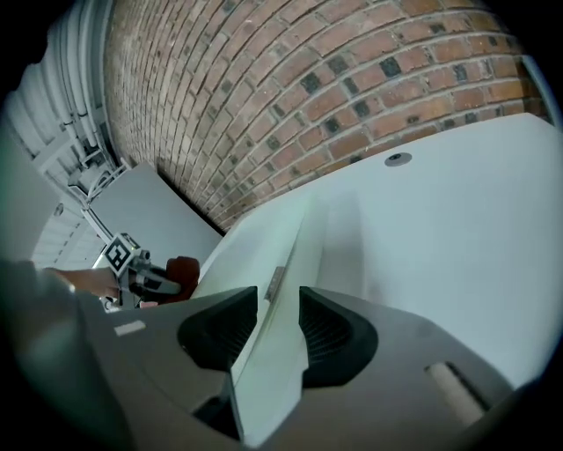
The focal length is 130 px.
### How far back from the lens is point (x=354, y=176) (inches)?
10.8in

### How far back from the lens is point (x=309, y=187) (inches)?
15.8in

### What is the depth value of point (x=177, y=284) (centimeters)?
23.1cm

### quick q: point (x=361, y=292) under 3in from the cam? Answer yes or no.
no

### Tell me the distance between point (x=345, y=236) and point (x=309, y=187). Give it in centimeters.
25.2cm

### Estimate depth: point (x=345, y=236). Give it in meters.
0.186m

